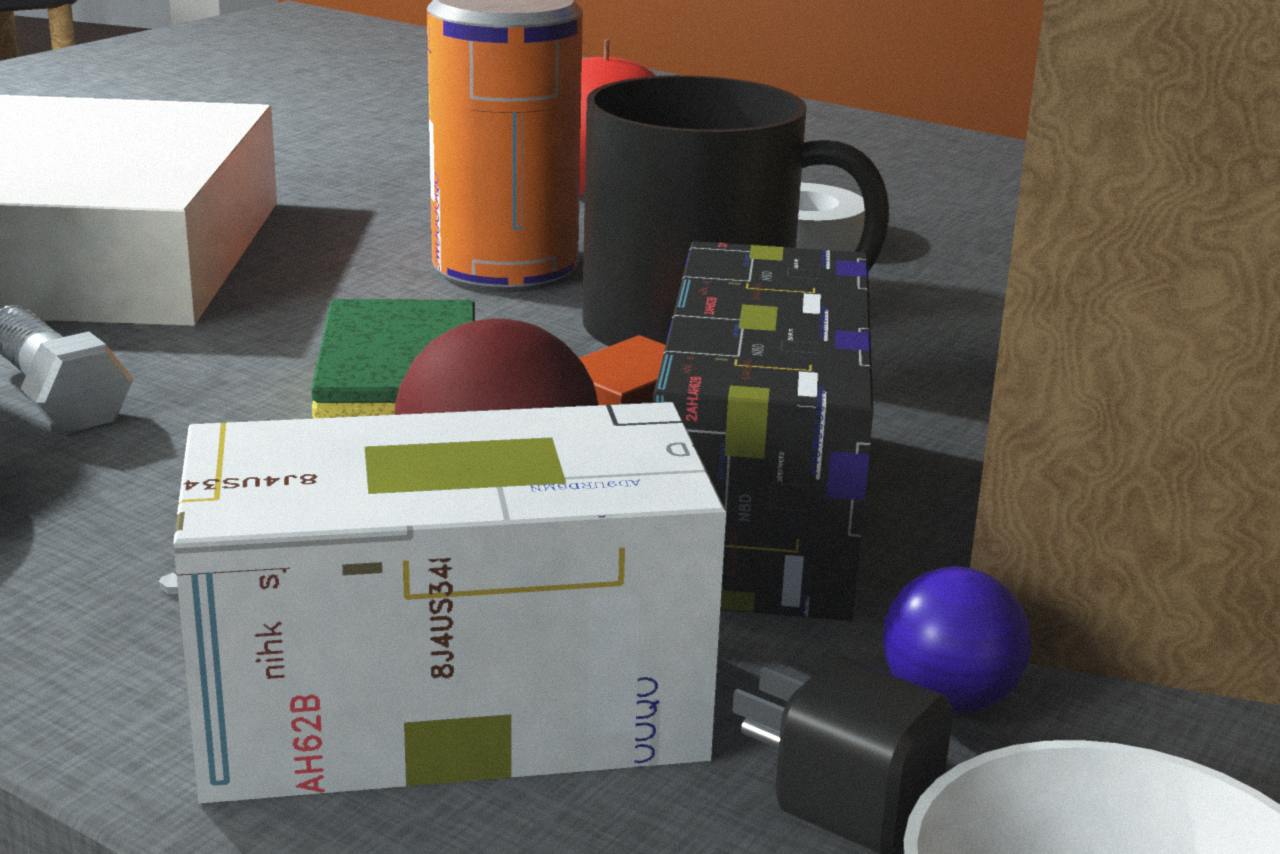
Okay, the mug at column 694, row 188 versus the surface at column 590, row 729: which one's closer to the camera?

The surface at column 590, row 729

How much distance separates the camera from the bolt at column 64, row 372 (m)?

0.599 m

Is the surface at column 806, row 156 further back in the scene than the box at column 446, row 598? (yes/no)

Yes

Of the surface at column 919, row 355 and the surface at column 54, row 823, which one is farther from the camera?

The surface at column 919, row 355

